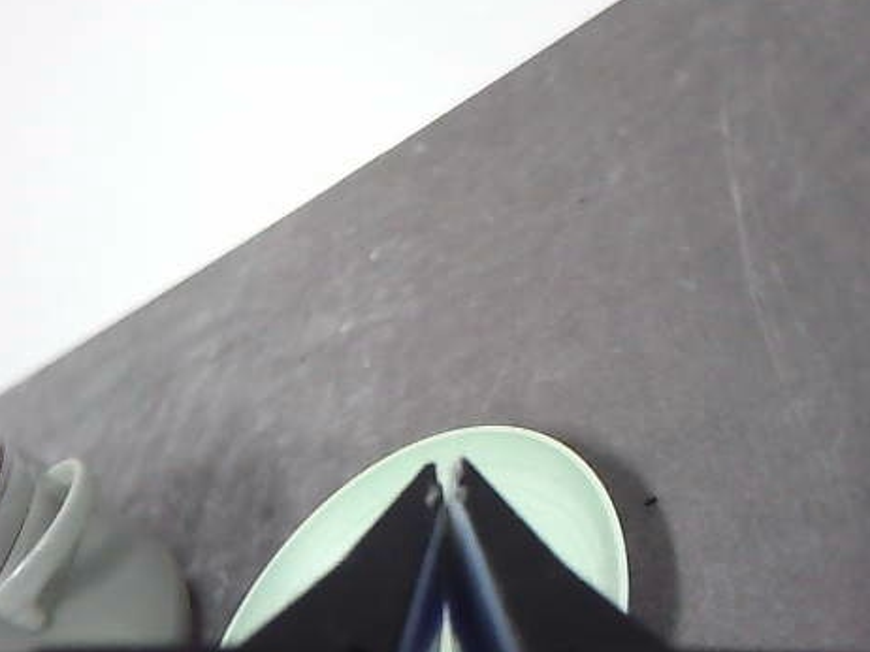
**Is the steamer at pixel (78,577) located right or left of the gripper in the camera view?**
Left

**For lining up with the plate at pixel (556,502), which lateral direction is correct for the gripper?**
Right

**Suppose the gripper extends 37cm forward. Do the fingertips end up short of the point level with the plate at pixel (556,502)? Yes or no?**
No

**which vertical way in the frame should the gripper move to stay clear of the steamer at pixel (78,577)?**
Up

